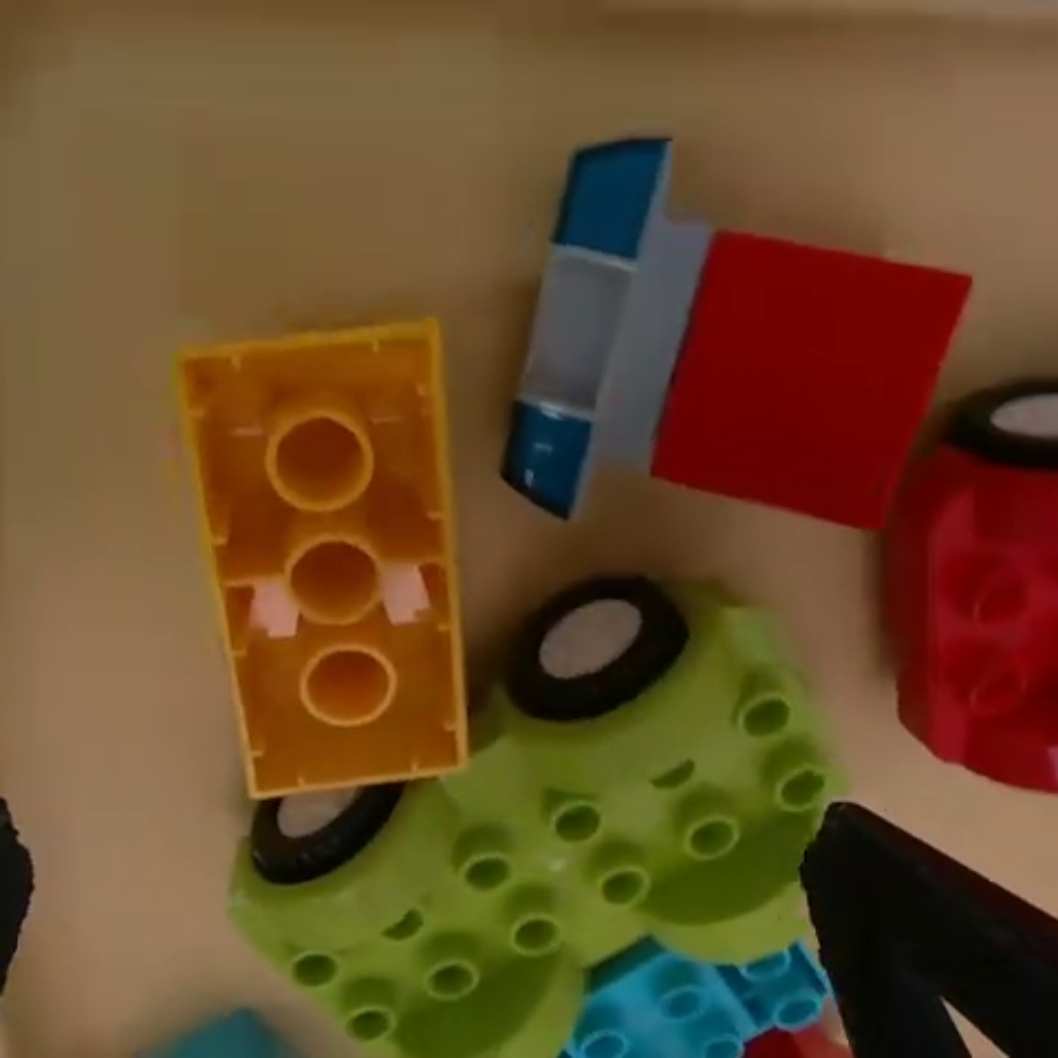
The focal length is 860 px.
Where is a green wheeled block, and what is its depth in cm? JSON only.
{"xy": [545, 871], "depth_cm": 14.0}
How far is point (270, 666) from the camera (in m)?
0.124
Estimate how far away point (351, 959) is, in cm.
14.2
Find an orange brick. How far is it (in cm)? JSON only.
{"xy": [329, 519], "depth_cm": 11.6}
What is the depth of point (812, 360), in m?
0.110
